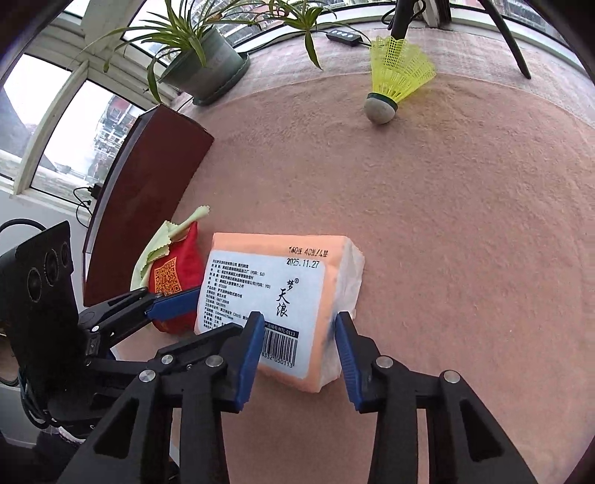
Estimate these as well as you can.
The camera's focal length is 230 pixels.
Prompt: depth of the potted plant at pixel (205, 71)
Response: 27 centimetres

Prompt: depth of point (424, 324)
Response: 12 centimetres

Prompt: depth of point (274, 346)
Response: 12 centimetres

